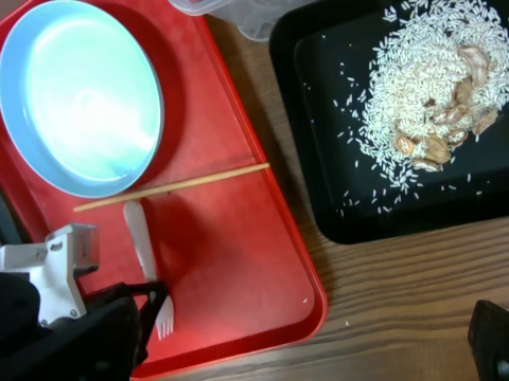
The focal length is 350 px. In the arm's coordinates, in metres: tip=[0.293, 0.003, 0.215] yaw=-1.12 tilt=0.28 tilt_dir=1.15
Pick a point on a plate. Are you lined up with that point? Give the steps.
Plate: pixel (81, 96)
Spot straight below the gripper: (351, 177)
Gap right in the picture: about -0.272 m
Gap up in the picture: about 0.073 m
Picture right, in the arm's axes = (cos(yaw), sin(yaw)) = (cos(-1.12), sin(-1.12)) = (0.436, -0.900)
Picture up, in the arm's axes = (-sin(yaw), cos(yaw)) = (0.900, 0.436)
Move = gap right * picture right + gap up * picture up = -0.272 * (0.436, -0.900) + 0.073 * (0.900, 0.436) = (-0.053, 0.277) m
Goal = tip + move = (0.293, 0.003) + (-0.053, 0.277) = (0.240, 0.280) m
Distance to move = sqrt((-0.053)^2 + 0.277^2) = 0.282 m
Lined up (within 0.02 m)? 0.282 >= 0.02, so no
